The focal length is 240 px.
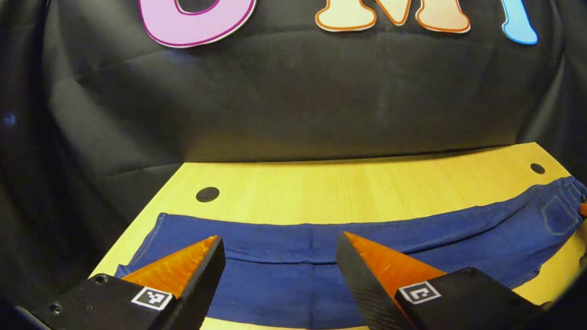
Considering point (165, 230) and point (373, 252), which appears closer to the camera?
point (373, 252)

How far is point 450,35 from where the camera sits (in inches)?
13.28

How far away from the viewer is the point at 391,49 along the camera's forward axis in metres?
0.378

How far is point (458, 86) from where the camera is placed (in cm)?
41.3

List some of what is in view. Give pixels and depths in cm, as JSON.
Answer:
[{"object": "cuffs", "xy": [161, 239], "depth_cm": 39.3}]

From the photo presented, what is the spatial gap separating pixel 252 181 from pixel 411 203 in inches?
13.89

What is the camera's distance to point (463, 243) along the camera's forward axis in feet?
1.005

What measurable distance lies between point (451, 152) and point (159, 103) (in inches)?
29.83

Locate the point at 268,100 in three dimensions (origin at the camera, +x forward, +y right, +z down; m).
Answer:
(0.473, -0.052, -0.150)

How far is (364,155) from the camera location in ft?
1.867

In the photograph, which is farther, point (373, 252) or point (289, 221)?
point (289, 221)

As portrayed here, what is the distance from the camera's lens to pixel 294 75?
1.412 feet

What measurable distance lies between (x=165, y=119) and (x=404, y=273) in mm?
582

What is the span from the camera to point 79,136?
0.528 meters

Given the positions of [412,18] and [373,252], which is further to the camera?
[412,18]

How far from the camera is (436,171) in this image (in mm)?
498

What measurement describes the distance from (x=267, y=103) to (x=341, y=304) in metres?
0.432

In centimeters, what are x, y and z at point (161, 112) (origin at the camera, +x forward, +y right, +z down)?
(49.8, -31.5, -13.7)
